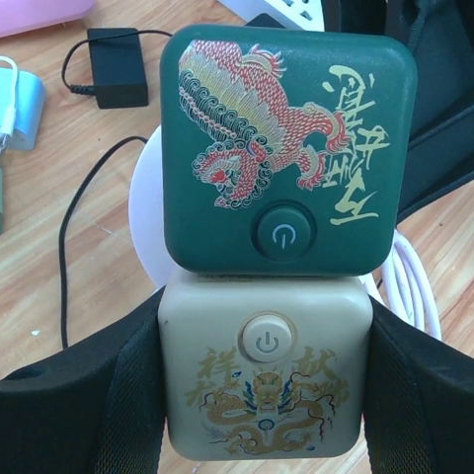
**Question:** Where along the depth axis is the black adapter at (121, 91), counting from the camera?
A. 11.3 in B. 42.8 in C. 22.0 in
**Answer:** A

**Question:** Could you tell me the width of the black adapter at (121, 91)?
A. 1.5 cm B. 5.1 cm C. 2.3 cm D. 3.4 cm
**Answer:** D

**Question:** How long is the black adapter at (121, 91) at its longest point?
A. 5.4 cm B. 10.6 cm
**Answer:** A

